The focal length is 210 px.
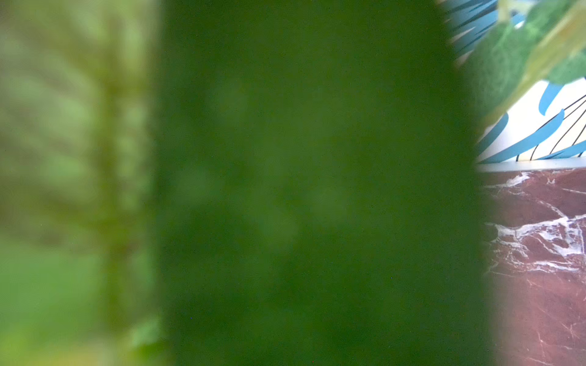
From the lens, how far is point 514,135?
36.0 cm

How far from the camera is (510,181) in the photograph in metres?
0.353

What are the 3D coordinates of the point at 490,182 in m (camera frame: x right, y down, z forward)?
(0.361, 0.005, 0.365)

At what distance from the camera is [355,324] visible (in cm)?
5.4

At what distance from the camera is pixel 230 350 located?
2.42 inches

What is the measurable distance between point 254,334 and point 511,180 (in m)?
0.497

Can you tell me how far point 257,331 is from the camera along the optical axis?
51 mm

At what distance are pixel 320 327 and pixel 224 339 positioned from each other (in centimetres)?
2.7

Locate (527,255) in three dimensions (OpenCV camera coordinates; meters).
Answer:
(0.332, 0.098, 0.284)

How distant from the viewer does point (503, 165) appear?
0.382m

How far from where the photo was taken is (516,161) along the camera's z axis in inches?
15.11

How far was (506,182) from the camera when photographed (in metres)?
0.354

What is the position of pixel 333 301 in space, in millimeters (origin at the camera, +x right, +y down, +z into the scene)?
(12, 30, 55)

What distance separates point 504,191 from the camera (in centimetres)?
34.8
